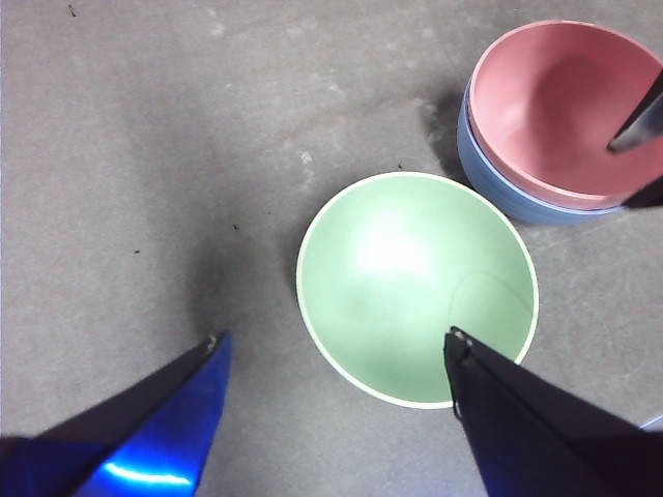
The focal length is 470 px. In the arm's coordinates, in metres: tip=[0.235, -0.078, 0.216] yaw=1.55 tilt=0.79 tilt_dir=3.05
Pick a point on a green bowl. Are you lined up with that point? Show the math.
Green bowl: at (414, 285)
Going straight down, the gripper lands at: (318, 417)
Gap right in the image ~ 0.071 m
Gap up in the image ~ 0.094 m
Image right, in the arm's axes = (cos(yaw), sin(yaw)) = (cos(1.55), sin(1.55)) = (0.021, 1.000)
Image up, in the arm's axes = (-sin(yaw), cos(yaw)) = (-1.000, 0.021)
Move = gap right * image right + gap up * image up = 0.071 * (0.021, 1.000) + 0.094 * (-1.000, 0.021) = (-0.093, 0.073) m
New position = tip + move = (0.235, -0.078) + (-0.093, 0.073) = (0.142, -0.005) m
Length of the move = sqrt((-0.093)**2 + 0.073**2) = 0.118 m
Lined up (within 0.02 m)? 0.118 >= 0.02, so no
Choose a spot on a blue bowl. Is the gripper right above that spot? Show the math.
Blue bowl: at (497, 186)
Going straight down, the gripper lands at: (318, 417)
Gap right in the image ~ 0.120 m
Gap up in the image ~ 0.146 m
Image right, in the arm's axes = (cos(yaw), sin(yaw)) = (cos(1.55), sin(1.55)) = (0.021, 1.000)
Image up, in the arm's axes = (-sin(yaw), cos(yaw)) = (-1.000, 0.021)
Move = gap right * image right + gap up * image up = 0.120 * (0.021, 1.000) + 0.146 * (-1.000, 0.021) = (-0.143, 0.123) m
New position = tip + move = (0.235, -0.078) + (-0.143, 0.123) = (0.092, 0.045) m
Length of the move = sqrt((-0.143)**2 + 0.123**2) = 0.189 m
Lined up (within 0.02 m)? 0.189 >= 0.02, so no
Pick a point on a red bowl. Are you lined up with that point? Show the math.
Red bowl: at (559, 104)
Going straight down, the gripper lands at: (318, 417)
Gap right in the image ~ 0.197 m
Gap up in the image ~ 0.245 m
Image right, in the arm's axes = (cos(yaw), sin(yaw)) = (cos(1.55), sin(1.55)) = (0.021, 1.000)
Image up, in the arm's axes = (-sin(yaw), cos(yaw)) = (-1.000, 0.021)
Move = gap right * image right + gap up * image up = 0.197 * (0.021, 1.000) + 0.245 * (-1.000, 0.021) = (-0.241, 0.202) m
New position = tip + move = (0.235, -0.078) + (-0.241, 0.202) = (-0.006, 0.124) m
Length of the move = sqrt((-0.241)**2 + 0.202**2) = 0.314 m
Lined up (within 0.02 m)? 0.314 >= 0.02, so no
